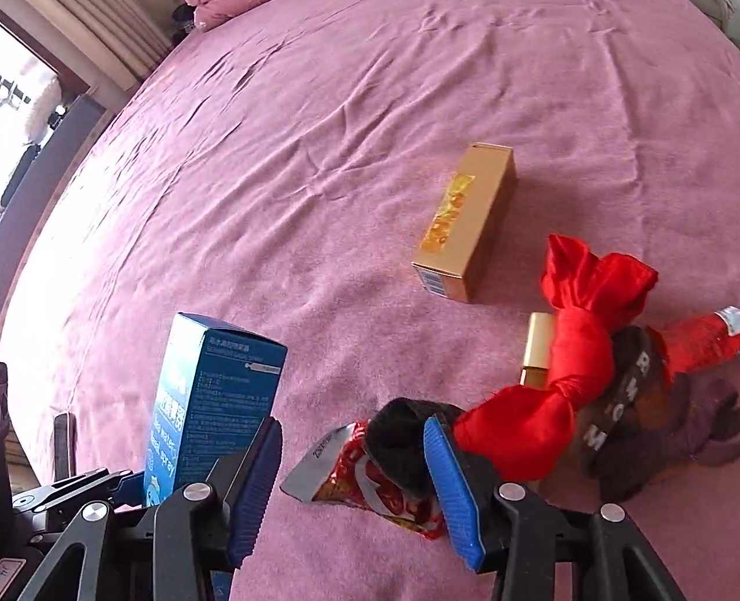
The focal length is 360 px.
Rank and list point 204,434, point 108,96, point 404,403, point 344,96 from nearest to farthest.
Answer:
1. point 204,434
2. point 404,403
3. point 344,96
4. point 108,96

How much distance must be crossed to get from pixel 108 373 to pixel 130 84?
192.6cm

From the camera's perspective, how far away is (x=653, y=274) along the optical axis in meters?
0.150

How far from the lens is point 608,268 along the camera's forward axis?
0.535 ft

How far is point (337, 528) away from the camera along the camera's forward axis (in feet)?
0.683

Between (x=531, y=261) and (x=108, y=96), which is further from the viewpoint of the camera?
(x=108, y=96)

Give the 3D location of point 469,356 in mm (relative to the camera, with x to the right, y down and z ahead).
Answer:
(66, 36, 228)

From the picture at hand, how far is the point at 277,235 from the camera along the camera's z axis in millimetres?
339

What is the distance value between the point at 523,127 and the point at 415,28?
1.030ft

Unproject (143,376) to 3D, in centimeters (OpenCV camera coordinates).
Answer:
(-25.3, 8.0, 33.5)

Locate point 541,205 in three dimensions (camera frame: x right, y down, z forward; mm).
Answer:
(135, -77, 254)

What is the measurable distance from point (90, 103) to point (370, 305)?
206.3cm

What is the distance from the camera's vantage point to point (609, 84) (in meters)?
0.275

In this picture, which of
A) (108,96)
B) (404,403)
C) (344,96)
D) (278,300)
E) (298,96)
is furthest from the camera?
(108,96)

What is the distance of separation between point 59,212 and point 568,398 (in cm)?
137.7

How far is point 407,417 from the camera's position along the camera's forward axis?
165 millimetres

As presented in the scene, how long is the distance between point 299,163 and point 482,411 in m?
0.330

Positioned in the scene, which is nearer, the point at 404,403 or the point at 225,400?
the point at 225,400

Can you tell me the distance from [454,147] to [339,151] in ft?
0.407

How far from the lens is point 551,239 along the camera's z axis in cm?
20.0

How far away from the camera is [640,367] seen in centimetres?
15.2

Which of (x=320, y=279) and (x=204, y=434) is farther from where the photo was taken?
(x=320, y=279)

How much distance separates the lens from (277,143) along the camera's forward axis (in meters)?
0.415
